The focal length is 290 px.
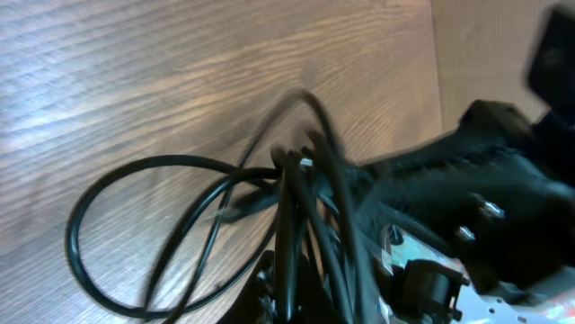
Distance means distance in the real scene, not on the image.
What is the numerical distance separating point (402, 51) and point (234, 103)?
45.8cm

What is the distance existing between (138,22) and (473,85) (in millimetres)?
793

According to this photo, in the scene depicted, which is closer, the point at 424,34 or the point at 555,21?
the point at 555,21

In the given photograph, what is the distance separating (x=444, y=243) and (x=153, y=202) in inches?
9.04

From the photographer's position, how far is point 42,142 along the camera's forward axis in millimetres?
201

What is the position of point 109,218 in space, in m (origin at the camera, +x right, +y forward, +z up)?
(-0.145, 0.235, -0.045)

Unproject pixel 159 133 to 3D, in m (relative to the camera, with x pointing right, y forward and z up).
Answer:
(-0.115, 0.260, 0.026)

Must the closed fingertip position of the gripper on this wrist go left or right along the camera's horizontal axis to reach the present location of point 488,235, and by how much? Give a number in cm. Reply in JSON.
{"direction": "right", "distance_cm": 10.2}

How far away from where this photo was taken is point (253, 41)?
32.8 centimetres

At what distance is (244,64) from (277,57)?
53mm

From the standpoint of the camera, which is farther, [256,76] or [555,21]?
[256,76]

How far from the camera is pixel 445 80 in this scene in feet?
2.566

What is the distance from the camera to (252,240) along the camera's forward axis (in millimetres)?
348

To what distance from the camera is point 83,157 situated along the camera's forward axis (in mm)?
219

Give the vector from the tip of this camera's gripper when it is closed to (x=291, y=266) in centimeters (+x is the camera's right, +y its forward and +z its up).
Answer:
(0.2, -1.7, 0.6)

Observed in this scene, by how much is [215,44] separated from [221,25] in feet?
0.072

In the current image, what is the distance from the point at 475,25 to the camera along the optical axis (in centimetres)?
68.5

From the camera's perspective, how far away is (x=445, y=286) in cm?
38.2

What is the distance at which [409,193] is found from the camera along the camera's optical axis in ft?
0.464

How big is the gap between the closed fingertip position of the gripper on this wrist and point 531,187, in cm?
11.3

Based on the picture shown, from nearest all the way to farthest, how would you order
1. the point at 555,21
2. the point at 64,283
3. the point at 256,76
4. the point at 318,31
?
the point at 555,21 < the point at 64,283 < the point at 256,76 < the point at 318,31

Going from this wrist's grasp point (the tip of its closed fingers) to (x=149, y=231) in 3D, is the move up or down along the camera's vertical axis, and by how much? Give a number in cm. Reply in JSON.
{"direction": "down", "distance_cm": 2.8}

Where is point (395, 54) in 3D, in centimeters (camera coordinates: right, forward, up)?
(21.8, 59.1, 21.9)

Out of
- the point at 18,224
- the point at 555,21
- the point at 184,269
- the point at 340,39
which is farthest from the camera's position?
the point at 340,39

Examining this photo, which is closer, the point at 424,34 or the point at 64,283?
the point at 64,283

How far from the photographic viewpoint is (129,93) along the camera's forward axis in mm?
239

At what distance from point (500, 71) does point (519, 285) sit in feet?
2.432
